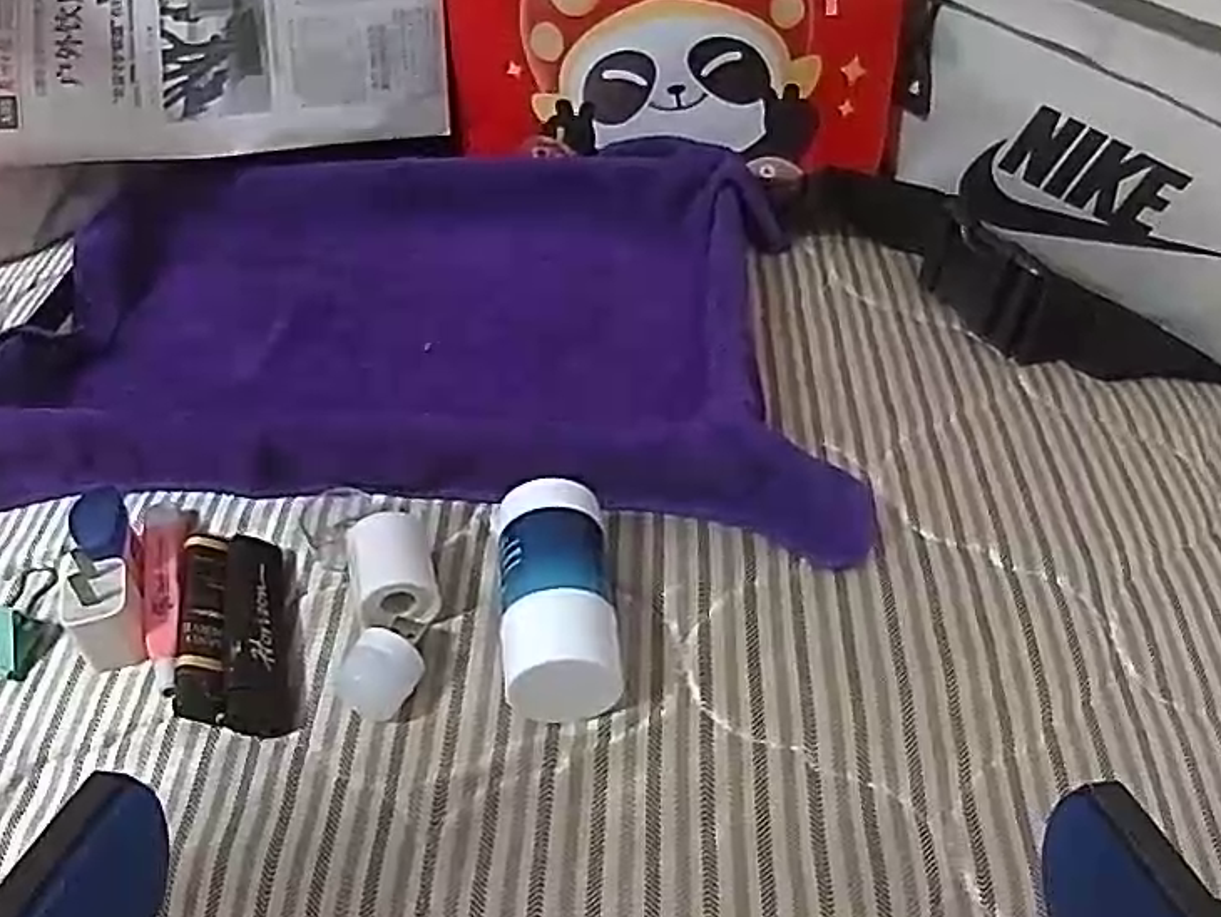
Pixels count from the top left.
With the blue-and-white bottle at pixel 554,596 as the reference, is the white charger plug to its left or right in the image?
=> left
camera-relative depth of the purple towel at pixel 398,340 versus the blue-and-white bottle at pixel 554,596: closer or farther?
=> farther
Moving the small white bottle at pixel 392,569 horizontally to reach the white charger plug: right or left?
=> left
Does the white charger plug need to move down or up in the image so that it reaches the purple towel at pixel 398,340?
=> up
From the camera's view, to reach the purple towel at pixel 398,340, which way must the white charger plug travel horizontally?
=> right
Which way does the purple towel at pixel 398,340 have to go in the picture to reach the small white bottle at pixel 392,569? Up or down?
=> down
